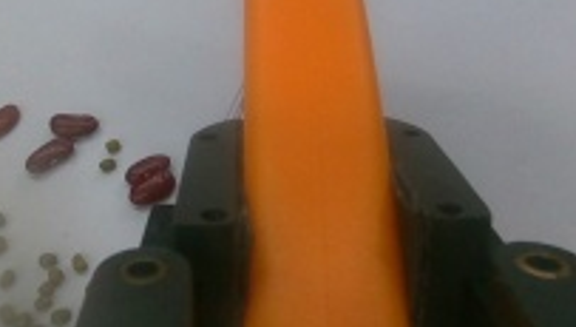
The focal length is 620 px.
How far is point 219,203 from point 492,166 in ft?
0.46

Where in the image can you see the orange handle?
[316, 146]

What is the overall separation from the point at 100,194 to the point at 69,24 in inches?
3.25

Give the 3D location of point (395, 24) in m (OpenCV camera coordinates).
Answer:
(0.040, -0.053, 0.234)

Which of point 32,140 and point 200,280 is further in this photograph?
point 32,140

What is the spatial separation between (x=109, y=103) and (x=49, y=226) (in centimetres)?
5.0

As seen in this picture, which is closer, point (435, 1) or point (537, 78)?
point (537, 78)

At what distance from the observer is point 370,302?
0.08 meters

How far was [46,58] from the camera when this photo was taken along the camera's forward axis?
227 mm

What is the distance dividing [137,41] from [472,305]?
0.18 meters

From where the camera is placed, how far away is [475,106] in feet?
0.70

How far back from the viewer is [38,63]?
0.738ft

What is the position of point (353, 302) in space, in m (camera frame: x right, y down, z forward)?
(0.008, 0.017, 0.076)

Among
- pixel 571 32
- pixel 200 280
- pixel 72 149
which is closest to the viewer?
pixel 200 280

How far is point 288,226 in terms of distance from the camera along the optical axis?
0.262 ft

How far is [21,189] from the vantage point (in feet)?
0.64

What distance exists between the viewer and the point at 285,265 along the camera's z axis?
78 mm

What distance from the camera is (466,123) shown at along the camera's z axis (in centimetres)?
20.8
